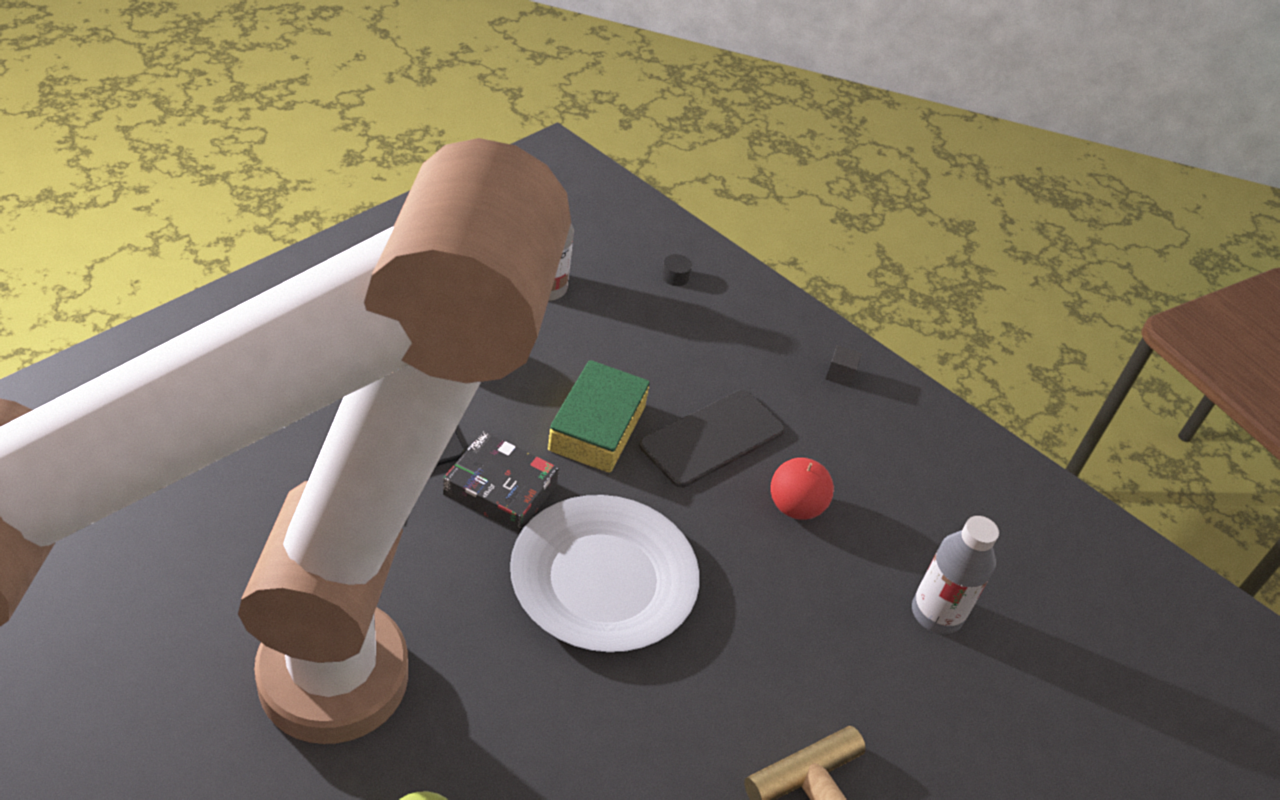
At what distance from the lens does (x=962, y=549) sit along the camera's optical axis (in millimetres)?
1120

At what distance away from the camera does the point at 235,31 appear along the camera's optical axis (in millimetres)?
3204

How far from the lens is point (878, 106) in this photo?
132.18 inches

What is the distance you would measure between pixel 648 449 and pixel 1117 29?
7.984 ft

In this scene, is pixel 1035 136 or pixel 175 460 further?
pixel 1035 136

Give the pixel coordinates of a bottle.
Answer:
[956, 577]

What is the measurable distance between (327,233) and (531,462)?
0.447 m

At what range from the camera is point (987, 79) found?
10.921ft

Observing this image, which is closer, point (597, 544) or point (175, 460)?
point (175, 460)

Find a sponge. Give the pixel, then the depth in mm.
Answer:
(598, 416), 1275 mm

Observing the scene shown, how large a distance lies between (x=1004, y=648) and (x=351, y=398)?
714 mm

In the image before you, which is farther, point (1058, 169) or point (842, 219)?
point (1058, 169)

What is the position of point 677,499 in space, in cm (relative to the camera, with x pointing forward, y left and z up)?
(126.3, -3.9, -10.2)

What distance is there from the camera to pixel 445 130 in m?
3.022

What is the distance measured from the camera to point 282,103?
9.882 ft

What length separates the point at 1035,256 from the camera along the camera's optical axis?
117.25 inches

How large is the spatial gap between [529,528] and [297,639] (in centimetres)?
30.6

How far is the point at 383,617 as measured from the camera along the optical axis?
108.2 cm

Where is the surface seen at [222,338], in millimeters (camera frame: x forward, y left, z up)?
(689, 234, 35)
